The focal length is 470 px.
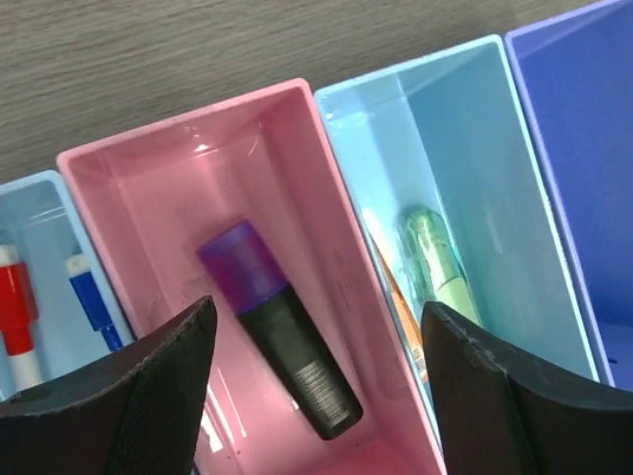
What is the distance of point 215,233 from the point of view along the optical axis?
0.677 ft

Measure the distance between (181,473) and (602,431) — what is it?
0.310ft

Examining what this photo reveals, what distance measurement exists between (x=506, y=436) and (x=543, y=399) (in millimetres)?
16

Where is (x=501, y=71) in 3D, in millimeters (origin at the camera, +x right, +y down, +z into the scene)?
(67, -60, 167)

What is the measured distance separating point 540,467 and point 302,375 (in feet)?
0.465

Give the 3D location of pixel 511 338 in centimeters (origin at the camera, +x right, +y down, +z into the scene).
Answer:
(9.8, 5.1, 22.6)

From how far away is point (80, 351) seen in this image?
0.191 metres

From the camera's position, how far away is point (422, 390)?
0.159 meters

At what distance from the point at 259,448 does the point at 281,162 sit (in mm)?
132

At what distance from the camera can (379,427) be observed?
0.223 metres

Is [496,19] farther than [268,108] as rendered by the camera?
Yes

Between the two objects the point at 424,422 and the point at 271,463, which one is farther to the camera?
the point at 271,463

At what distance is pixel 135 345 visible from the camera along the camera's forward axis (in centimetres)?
10.5

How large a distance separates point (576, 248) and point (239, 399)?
8.06 inches

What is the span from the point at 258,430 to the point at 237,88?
157mm

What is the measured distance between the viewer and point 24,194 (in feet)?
0.440

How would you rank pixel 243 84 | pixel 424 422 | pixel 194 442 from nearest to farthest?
pixel 194 442
pixel 424 422
pixel 243 84

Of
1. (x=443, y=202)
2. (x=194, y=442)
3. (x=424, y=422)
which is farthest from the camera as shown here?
(x=443, y=202)

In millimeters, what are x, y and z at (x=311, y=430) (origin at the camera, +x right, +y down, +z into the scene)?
(-3, 92, 219)

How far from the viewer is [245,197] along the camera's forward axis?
209 millimetres

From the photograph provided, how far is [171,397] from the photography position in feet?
0.340

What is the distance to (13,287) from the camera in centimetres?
17.6
